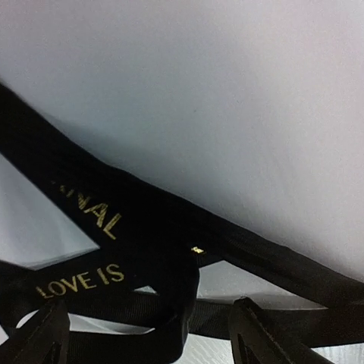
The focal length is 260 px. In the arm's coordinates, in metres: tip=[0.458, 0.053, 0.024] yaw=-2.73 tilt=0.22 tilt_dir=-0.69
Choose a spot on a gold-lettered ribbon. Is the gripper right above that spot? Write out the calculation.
Gold-lettered ribbon: at (117, 242)
Going straight down, the gripper lands at: (157, 287)
Error right in the image ≈ -0.016 m
Error up in the image ≈ 0.022 m
Image right, in the arm's axes = (cos(yaw), sin(yaw)) = (cos(-2.73), sin(-2.73)) = (-0.916, -0.400)
Image up, in the arm's axes = (-sin(yaw), cos(yaw)) = (0.400, -0.916)
Move = error right · image right + error up · image up = -0.016 · (-0.916, -0.400) + 0.022 · (0.400, -0.916) = (0.023, -0.014) m
New position = tip + move = (0.458, 0.053) + (0.023, -0.014) = (0.481, 0.039) m
Length of the move = √(0.023² + (-0.014)²) = 0.027 m
Lined up (within 0.02 m)? 0.027 ≥ 0.02, so no
